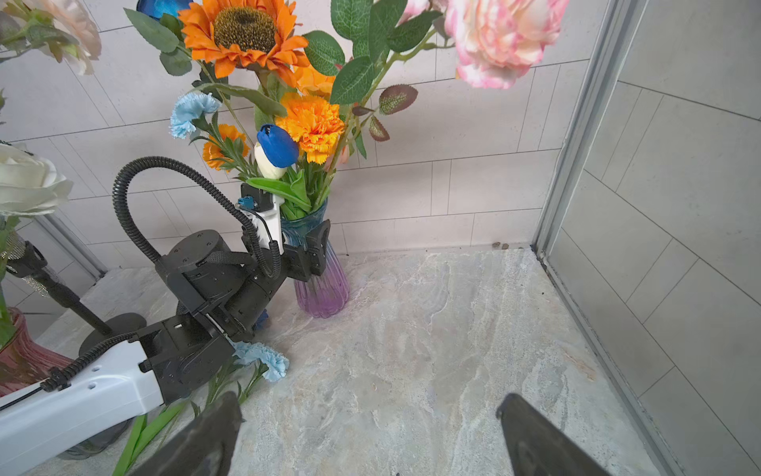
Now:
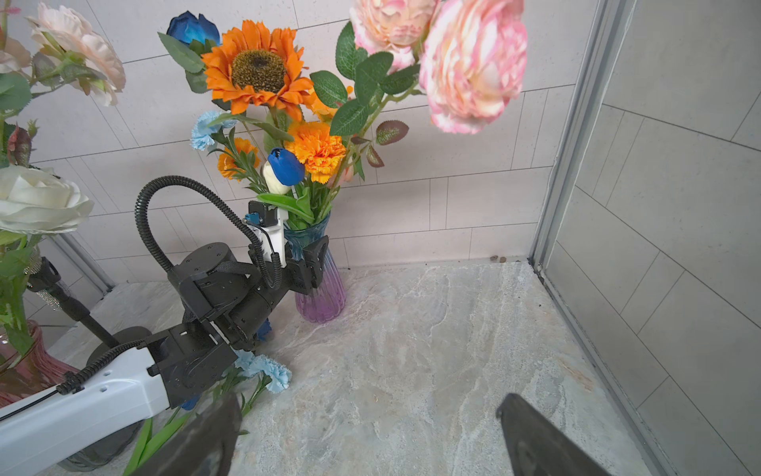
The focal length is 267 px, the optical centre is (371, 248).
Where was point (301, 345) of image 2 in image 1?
[299, 333]
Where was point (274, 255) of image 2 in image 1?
[272, 243]
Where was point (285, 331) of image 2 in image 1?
[282, 318]
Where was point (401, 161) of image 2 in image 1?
[402, 141]
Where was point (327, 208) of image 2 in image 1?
[325, 193]
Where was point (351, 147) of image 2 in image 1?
[350, 121]
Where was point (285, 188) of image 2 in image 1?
[279, 171]
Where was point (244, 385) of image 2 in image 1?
[241, 373]
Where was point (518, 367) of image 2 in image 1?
[520, 355]
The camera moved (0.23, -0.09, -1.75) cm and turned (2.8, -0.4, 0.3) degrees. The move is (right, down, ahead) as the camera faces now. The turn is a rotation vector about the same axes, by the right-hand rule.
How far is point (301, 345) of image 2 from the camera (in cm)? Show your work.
In image 1: (299, 333)
Lens distortion: small
Without the rotation = (299, 333) rotated by (-2.8, 0.4, -0.3) degrees = (300, 348)
Shift in y = 348 − 345 = 3 px, too small to triangulate
Estimated depth ≈ 52.1 cm
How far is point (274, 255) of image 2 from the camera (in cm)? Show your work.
In image 1: (272, 243)
Lens distortion: small
Without the rotation = (272, 243) rotated by (-2.8, 0.4, -0.3) degrees = (274, 257)
Shift in y = 257 − 255 = 2 px, too small to triangulate
Estimated depth ≈ 31.6 cm
